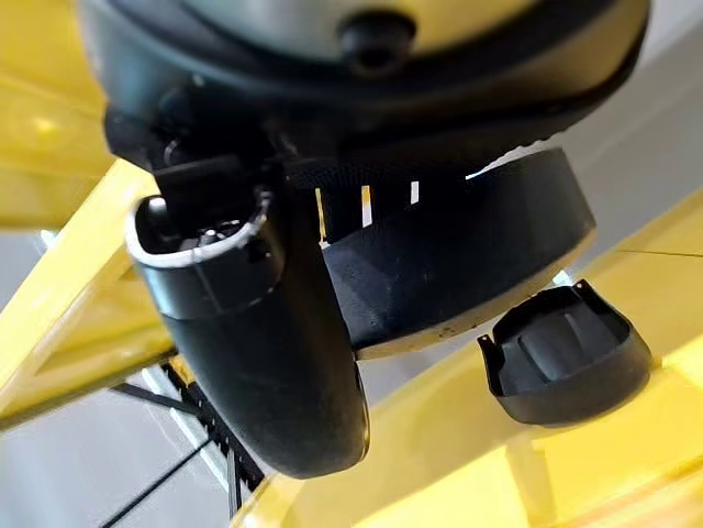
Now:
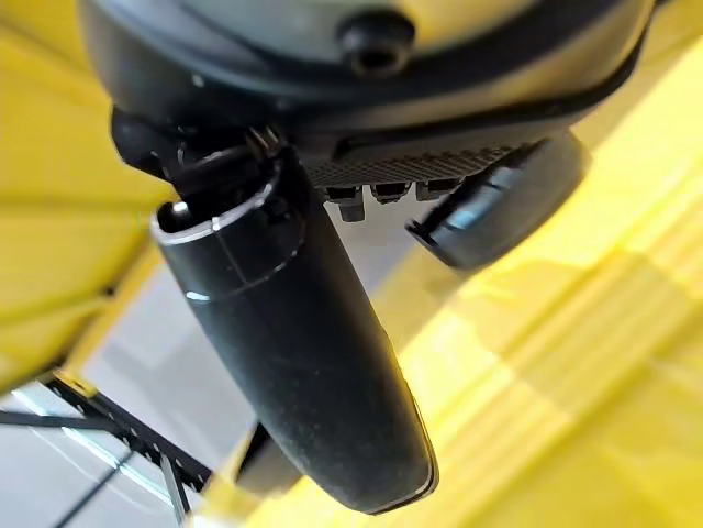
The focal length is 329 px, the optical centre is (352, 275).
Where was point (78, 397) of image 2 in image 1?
[179, 382]
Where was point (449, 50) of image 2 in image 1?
on the gripper
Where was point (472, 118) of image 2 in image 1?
on the gripper
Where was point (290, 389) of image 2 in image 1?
on the gripper
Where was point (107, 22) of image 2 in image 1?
on the gripper
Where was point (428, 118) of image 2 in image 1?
on the gripper
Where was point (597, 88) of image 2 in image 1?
on the gripper
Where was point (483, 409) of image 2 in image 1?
out of view
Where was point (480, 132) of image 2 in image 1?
on the gripper
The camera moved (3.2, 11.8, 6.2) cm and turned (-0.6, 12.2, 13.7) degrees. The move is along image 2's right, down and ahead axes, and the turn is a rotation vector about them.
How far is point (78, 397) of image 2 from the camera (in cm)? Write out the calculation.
Match in image 1: (179, 382)
Lens distortion: small
Corrected for the turn = (179, 382) rotated by (0.6, -12.2, -13.7) degrees = (115, 445)
Shift in y = 445 - 397 = 48 px
Pixels from centre = 445 - 275 = 170 px
Depth = (focal length * move down - pixels from centre * move ahead) / shift = (329 * 11.8 - 170 * 6.2) / 48 = (3882.2 - 1054) / 48 = 2828.2 / 48 = 58.9 cm
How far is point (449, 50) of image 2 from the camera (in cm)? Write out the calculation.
Match in image 1: it moves with the camera, so can't triangulate
Estimated depth: about 4.6 cm
